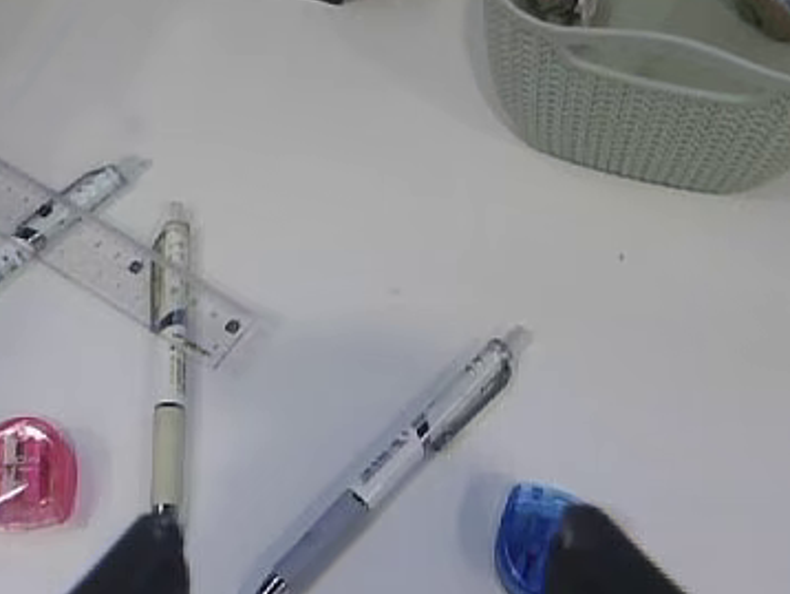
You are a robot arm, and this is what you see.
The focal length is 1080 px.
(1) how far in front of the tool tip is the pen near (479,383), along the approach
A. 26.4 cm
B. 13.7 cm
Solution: A
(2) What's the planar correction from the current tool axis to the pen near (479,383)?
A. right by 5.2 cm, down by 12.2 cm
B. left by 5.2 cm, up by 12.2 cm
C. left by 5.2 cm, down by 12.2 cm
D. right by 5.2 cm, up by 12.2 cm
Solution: A
